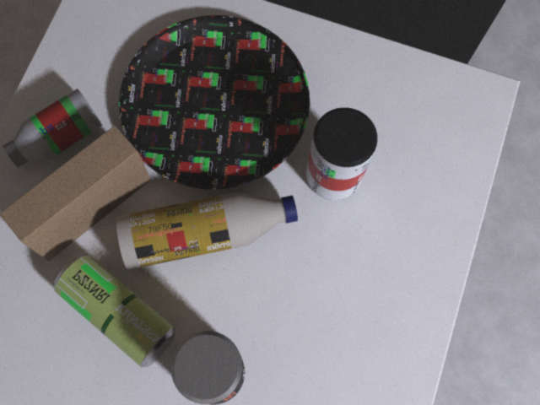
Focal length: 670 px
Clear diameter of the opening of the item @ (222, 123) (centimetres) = 22.4 centimetres
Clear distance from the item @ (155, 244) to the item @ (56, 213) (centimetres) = 2.2 centimetres
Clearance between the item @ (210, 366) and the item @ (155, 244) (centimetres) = 9.3 centimetres
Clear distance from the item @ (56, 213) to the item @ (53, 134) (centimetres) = 4.4 centimetres
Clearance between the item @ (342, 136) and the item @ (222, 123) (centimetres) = 2.0 centimetres
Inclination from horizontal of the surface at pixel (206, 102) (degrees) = 0 degrees
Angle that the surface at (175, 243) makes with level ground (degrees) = 38 degrees
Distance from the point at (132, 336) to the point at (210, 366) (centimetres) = 11.6 centimetres
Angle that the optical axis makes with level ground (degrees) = 73 degrees
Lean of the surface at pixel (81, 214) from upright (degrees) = 0 degrees
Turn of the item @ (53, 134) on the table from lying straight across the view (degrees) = 36 degrees
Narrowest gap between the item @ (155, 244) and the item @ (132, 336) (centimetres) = 1.5 centimetres
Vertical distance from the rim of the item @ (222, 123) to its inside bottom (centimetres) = 1.7 centimetres
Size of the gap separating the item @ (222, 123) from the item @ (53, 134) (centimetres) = 2.2 centimetres
